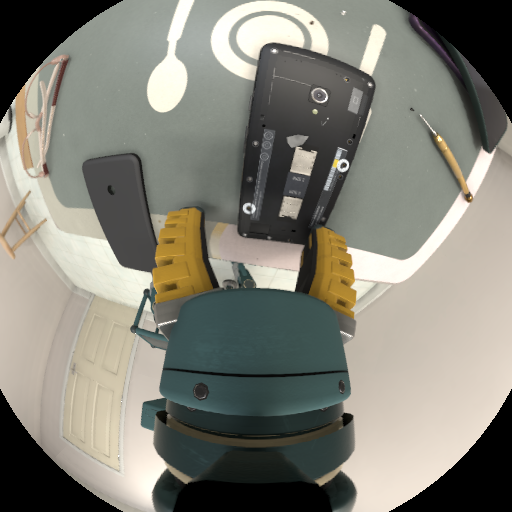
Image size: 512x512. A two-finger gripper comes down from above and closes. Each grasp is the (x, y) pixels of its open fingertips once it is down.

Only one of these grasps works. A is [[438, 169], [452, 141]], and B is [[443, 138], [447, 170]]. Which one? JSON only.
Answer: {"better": "A", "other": "slips"}

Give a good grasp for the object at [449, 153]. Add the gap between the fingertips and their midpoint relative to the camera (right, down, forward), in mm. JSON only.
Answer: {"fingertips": [[445, 175], [457, 154]], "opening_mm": 31, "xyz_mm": [186, -87, 70]}

